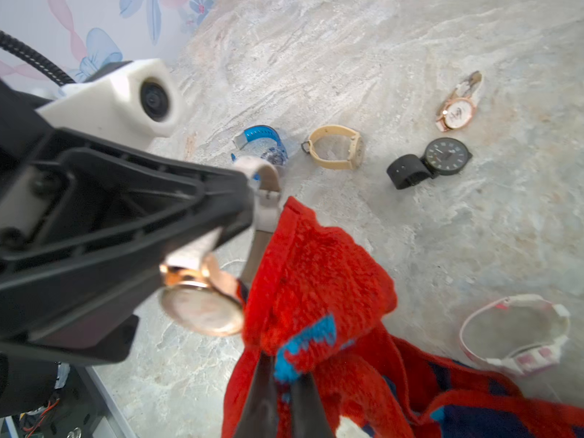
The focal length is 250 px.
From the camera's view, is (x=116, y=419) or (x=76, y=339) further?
(x=116, y=419)

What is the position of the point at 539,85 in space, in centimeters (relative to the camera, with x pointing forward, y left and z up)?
(25.8, -25.8, 12.9)

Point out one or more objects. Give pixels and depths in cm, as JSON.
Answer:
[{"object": "tabletop", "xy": [525, 234], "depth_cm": 21.6}, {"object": "rose-gold watch", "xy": [190, 276], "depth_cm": 7.3}, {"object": "red-and-blue cloth", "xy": [315, 272], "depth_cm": 8.2}, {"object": "dial", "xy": [202, 314], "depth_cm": 8.2}]

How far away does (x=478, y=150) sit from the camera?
254mm

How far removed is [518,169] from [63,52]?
704mm

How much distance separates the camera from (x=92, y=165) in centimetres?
8.7

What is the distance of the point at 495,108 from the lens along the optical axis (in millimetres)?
264

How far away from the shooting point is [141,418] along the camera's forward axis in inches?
10.42

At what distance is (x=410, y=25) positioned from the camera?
345 millimetres

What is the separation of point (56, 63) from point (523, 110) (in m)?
0.705

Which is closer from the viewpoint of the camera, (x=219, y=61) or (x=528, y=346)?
(x=528, y=346)

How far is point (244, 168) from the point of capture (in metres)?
0.090

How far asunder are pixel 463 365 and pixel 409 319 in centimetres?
4.6

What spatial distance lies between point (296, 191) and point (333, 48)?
23.2 centimetres

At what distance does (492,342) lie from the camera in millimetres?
197

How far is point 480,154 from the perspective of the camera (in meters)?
0.252

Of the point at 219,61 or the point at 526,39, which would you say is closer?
the point at 526,39

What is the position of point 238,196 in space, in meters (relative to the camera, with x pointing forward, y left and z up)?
(0.076, 0.017, 0.006)
